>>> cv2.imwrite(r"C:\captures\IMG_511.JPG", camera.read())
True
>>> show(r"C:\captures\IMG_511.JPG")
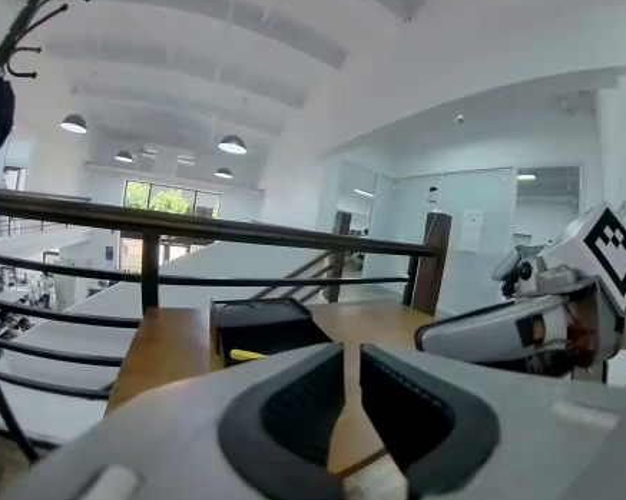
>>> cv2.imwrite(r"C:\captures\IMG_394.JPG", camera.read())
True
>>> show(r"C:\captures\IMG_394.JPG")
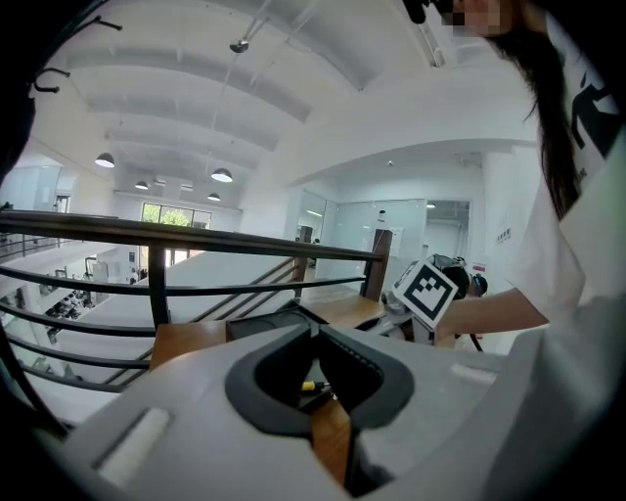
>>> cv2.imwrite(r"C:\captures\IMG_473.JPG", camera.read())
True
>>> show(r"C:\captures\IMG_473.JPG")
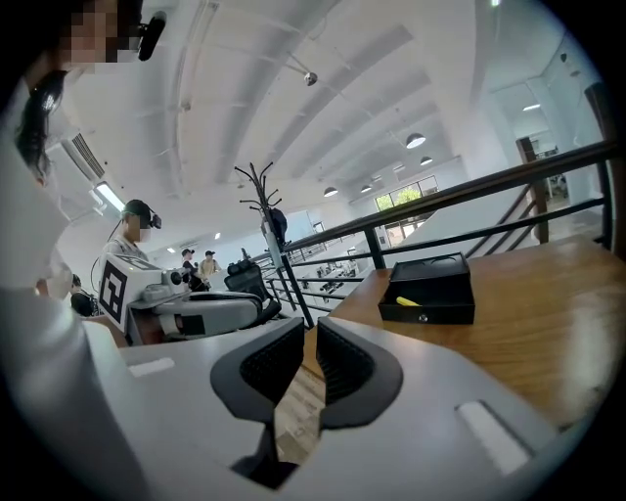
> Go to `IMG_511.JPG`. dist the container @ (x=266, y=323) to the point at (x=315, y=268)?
About 2.12 m.
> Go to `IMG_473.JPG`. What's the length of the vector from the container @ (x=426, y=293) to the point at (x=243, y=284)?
About 1.97 m.
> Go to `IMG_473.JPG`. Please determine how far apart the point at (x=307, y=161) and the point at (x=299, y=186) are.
About 1.06 m.
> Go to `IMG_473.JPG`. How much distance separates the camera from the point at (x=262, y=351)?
About 0.06 m.
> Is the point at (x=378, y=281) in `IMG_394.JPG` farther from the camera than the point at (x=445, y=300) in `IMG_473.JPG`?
Yes.
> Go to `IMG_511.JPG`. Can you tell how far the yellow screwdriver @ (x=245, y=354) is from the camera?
About 0.44 m.
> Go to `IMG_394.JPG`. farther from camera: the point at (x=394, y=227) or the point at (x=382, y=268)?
The point at (x=394, y=227).
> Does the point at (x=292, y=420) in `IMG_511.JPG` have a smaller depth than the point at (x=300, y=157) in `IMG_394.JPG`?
Yes.
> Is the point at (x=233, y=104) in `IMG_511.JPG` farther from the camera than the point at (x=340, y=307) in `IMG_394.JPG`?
Yes.
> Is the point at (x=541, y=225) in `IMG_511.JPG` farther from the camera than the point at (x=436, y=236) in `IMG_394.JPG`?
No.
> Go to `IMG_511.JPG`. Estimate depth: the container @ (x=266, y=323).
About 0.51 m.
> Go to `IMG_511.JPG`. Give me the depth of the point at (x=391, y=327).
About 0.74 m.
